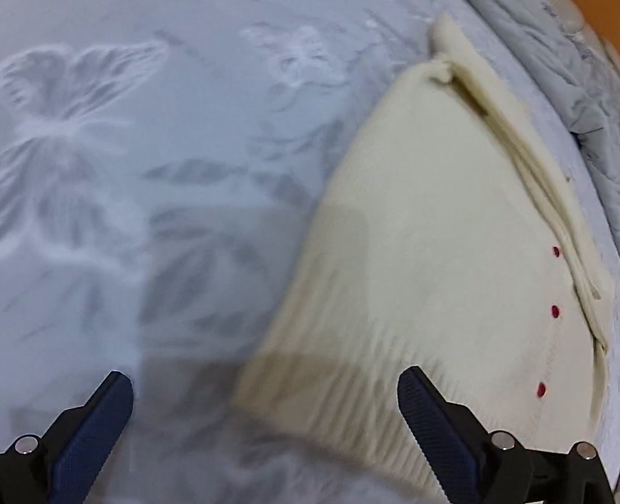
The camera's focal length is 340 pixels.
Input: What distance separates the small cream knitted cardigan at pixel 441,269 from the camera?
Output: 0.19 m.
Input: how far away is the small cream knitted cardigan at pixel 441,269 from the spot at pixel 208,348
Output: 0.14 m.
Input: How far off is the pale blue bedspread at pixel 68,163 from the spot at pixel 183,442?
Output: 0.12 m.
